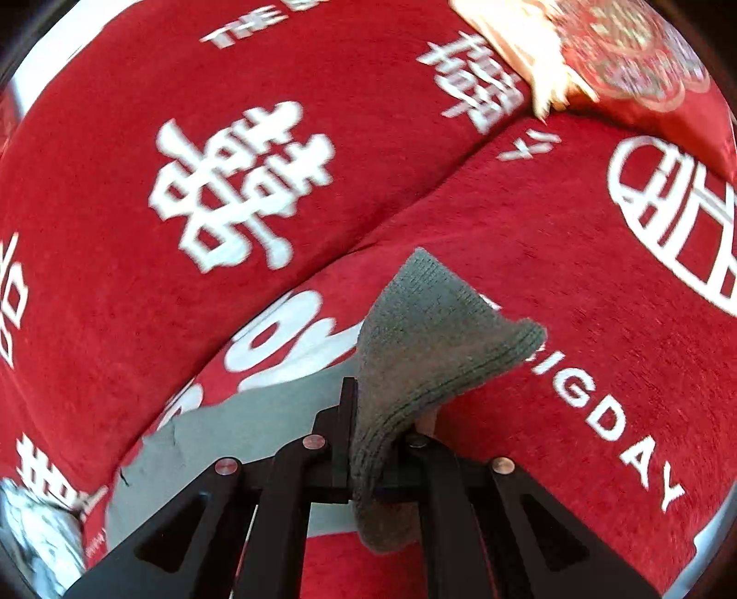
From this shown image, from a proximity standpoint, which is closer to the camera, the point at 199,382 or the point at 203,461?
the point at 203,461

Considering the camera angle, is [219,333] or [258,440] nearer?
[258,440]

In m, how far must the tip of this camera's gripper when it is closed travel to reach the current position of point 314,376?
0.106

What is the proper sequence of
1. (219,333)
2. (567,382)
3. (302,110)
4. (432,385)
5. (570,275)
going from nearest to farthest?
1. (432,385)
2. (567,382)
3. (570,275)
4. (302,110)
5. (219,333)

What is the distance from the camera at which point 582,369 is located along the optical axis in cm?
15.2

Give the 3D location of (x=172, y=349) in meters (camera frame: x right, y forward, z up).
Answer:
(-0.230, 0.290, -0.043)

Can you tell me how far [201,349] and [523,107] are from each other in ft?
1.911

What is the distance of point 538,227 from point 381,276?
0.170 m

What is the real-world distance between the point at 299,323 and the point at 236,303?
0.079 meters

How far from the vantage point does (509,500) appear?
5.1cm

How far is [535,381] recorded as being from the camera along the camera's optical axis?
6.53 inches

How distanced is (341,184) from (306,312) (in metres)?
0.145

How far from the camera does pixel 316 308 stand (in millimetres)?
304

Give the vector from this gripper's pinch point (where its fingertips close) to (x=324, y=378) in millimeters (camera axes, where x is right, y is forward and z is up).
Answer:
(-30, 92, -14)

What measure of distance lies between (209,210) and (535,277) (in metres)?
0.313

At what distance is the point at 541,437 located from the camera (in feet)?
0.467

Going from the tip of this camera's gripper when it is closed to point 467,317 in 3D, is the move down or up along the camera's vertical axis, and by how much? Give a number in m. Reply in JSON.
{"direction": "up", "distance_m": 0.035}

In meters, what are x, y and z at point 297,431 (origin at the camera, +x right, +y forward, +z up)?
(-0.049, 0.201, -0.090)

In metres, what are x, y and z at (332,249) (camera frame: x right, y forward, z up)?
(-0.033, 0.318, 0.075)

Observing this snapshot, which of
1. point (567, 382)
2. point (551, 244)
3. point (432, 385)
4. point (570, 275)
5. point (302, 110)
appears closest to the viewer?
point (432, 385)

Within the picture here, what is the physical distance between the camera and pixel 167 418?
325 millimetres

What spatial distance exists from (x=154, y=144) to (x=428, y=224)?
32.4 cm

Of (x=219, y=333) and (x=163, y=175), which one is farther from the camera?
(x=219, y=333)

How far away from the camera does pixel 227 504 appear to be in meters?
0.051

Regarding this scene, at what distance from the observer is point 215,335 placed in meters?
0.317

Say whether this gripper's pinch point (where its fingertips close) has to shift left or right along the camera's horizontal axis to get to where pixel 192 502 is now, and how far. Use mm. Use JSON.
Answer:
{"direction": "left", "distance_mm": 43}

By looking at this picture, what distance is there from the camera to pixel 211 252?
0.846 feet
